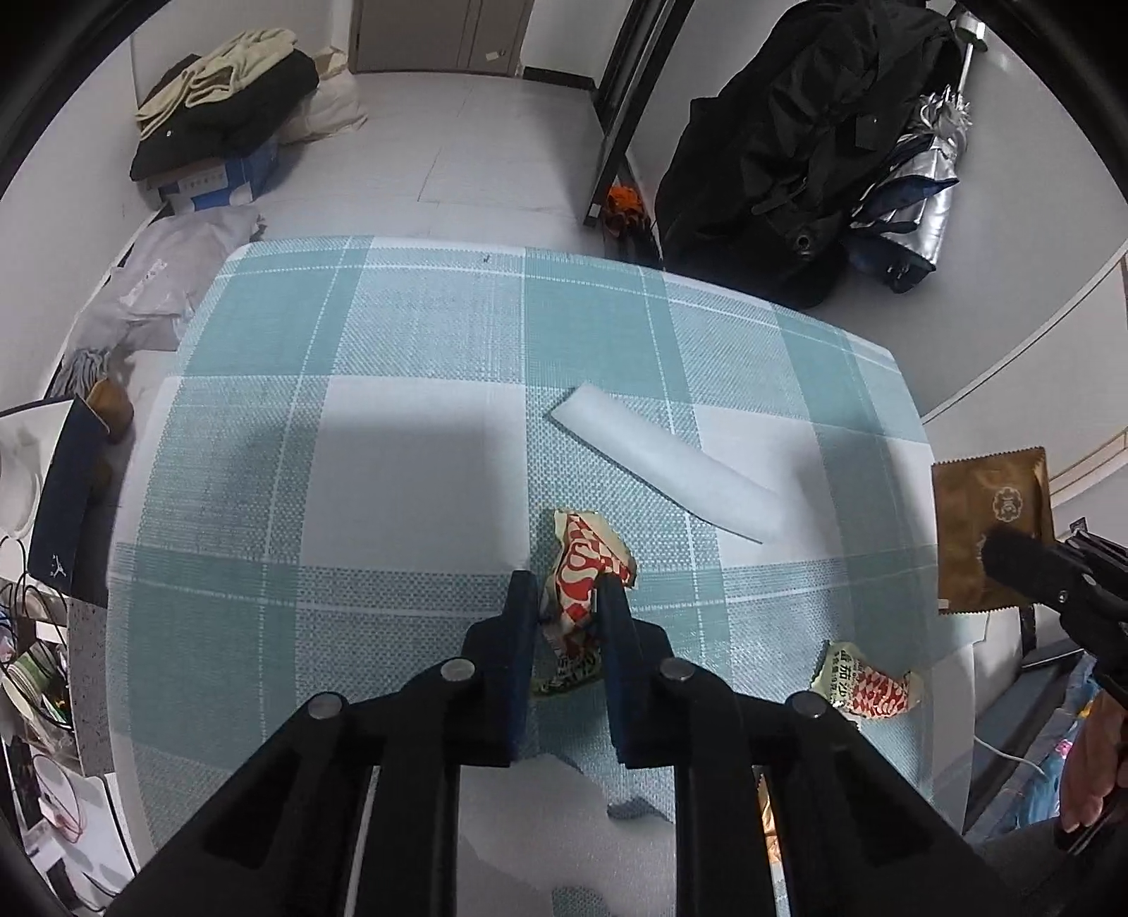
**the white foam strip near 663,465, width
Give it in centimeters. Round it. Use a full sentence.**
The white foam strip near 663,465 has a width of 2 cm.

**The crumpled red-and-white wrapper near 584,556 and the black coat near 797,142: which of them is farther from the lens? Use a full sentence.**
As for the crumpled red-and-white wrapper near 584,556 and the black coat near 797,142, the farther away is the black coat.

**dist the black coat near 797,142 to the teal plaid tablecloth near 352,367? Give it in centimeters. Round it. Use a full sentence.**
The straight-line distance between the black coat near 797,142 and the teal plaid tablecloth near 352,367 is 37 cm.

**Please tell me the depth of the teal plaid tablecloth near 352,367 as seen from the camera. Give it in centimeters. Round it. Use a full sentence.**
Relative to the camera, the teal plaid tablecloth near 352,367 sits at a depth of 14 cm.

